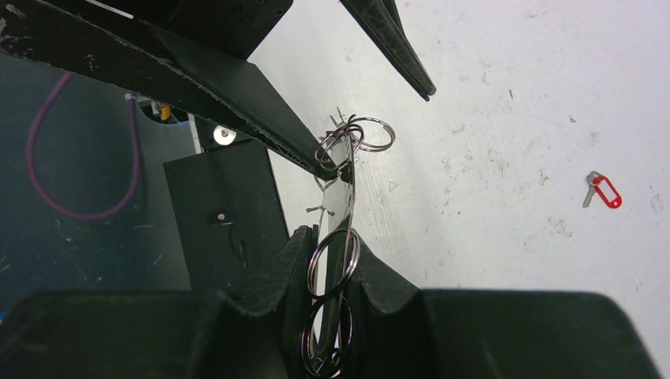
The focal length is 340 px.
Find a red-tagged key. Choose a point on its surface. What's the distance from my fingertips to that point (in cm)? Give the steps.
Where the fingertips would meet: pixel (325, 231), depth ≈ 14.9 cm
Red-tagged key: pixel (612, 200), depth ≈ 46.3 cm
Ahead = object depth - fingertip depth = 46.3 - 14.9 = 31.4 cm
Right of the fingertips ≈ 38.6 cm
Down from the fingertips ≈ -0.2 cm
Total distance = sqrt(ahead^2 + right^2 + down^2) = sqrt(31.4^2 + 38.6^2 + (-0.2)^2) = 49.8 cm
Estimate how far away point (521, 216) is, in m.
0.456
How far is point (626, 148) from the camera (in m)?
0.473
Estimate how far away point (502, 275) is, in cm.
44.5
